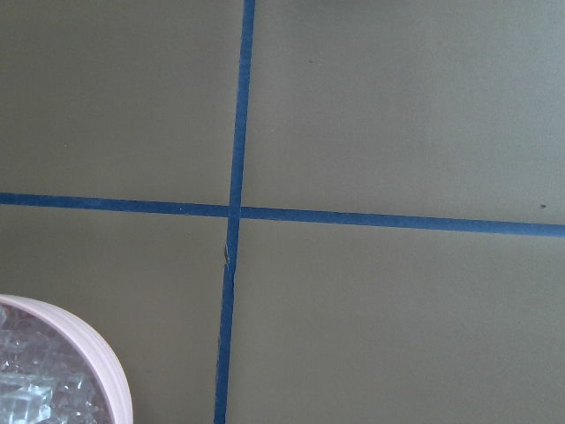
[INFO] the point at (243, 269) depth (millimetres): 348
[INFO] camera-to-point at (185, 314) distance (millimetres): 348
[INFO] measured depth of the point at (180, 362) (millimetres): 345
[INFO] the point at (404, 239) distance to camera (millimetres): 346
